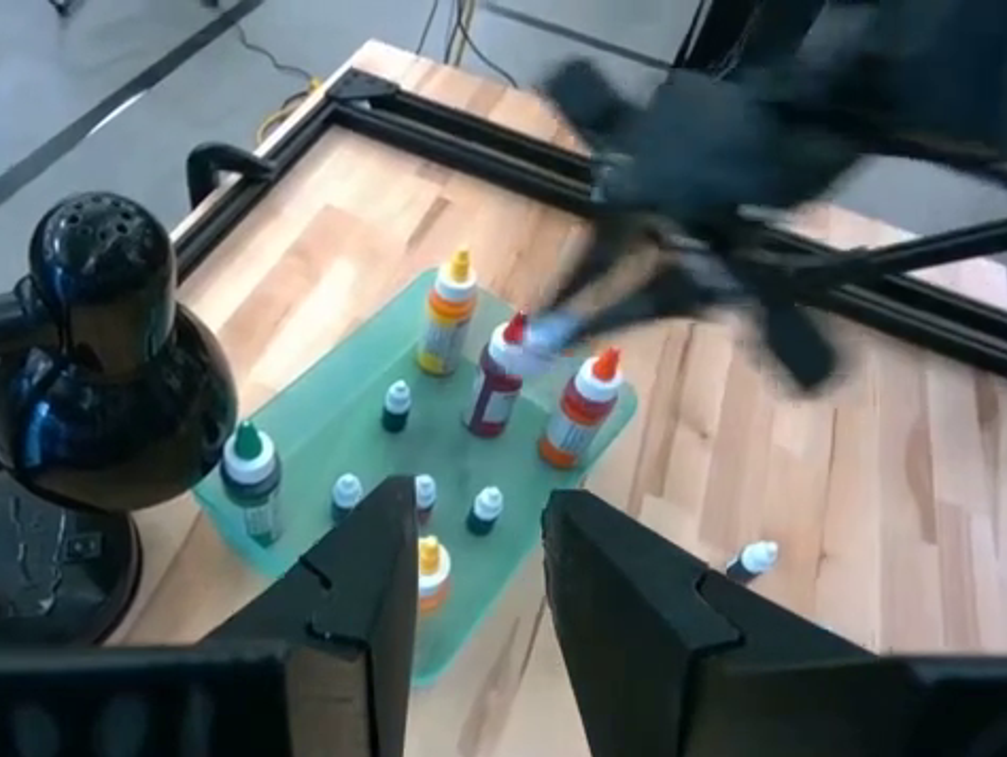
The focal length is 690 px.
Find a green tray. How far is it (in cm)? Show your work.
Pixel: (319, 422)
Edge pixels: (303, 376), (534, 545)
Span in the image = √((534 - 303)² + (545 - 376)²) = 286 px
True span ≈ 21.1 cm
Distance = focal length · true span / span in the image = 690 · 21.1 / 286 = 50.9 cm
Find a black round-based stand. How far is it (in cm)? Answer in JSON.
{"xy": [54, 553], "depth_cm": 39.3}
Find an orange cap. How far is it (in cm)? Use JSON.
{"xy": [606, 362], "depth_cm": 43.4}
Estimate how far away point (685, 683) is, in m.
0.06
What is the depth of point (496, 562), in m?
0.46
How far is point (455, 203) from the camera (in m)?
0.68
